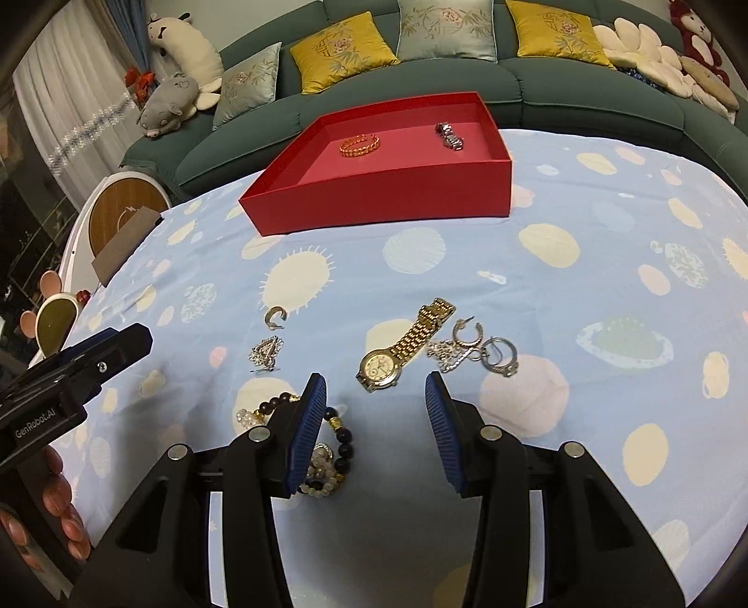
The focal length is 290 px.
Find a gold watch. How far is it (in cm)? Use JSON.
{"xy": [380, 368], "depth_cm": 15.6}
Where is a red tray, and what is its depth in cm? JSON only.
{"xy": [414, 178], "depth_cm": 19.5}
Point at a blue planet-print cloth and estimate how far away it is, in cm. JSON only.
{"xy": [614, 275], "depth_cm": 14.5}
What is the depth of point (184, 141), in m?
1.015
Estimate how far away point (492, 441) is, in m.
0.071
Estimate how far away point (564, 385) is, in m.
0.121
